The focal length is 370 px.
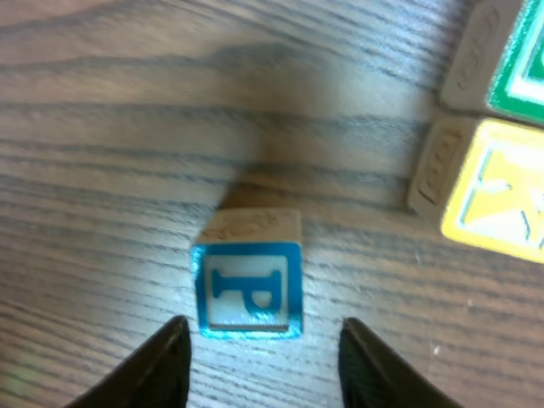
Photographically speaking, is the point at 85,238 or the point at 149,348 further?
the point at 85,238

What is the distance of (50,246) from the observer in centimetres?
13.4

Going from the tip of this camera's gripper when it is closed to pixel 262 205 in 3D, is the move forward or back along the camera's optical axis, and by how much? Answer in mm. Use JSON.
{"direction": "forward", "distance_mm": 30}

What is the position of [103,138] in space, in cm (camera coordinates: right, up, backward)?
(-5.6, 2.2, -12.1)

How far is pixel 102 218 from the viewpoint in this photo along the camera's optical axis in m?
0.129

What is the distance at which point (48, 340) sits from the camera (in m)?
0.145

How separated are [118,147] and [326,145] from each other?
0.227ft

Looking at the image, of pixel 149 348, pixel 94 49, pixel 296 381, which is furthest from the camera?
pixel 296 381

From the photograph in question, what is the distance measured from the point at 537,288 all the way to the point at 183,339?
119 millimetres

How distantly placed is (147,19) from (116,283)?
9.2 cm

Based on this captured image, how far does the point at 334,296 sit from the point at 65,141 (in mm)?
108

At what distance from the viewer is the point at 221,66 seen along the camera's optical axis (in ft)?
0.371

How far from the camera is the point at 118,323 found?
0.463ft

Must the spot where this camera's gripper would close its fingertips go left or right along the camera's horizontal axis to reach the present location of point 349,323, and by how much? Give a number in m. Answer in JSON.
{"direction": "right", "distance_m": 0.021}

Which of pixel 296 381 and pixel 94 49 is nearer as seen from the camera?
pixel 94 49

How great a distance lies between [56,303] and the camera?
14.0 cm

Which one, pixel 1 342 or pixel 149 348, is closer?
pixel 149 348

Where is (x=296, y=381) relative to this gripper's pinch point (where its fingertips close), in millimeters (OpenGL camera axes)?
(12, -35, -48)

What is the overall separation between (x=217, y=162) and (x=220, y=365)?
0.263 ft

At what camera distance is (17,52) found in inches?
4.54

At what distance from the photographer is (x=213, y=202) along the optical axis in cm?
12.5

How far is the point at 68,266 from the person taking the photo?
136 millimetres

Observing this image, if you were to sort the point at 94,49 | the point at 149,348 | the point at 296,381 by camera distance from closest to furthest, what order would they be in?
the point at 149,348
the point at 94,49
the point at 296,381

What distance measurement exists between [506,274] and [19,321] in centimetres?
18.3

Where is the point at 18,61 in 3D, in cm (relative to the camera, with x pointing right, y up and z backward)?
(-8.2, 4.6, -11.6)

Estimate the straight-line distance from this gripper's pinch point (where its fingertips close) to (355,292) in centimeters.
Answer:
4.9

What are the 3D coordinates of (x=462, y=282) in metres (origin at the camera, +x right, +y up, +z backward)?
(0.066, -0.027, -0.128)
